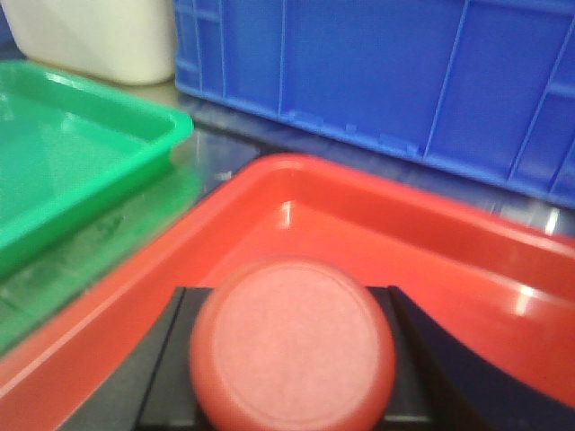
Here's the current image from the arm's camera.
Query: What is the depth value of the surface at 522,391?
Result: about 0.073m
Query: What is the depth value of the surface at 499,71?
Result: about 0.303m
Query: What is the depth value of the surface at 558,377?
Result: about 0.218m
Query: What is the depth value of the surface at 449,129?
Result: about 0.341m
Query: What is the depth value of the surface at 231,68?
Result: about 0.418m
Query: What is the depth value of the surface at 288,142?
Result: about 0.392m
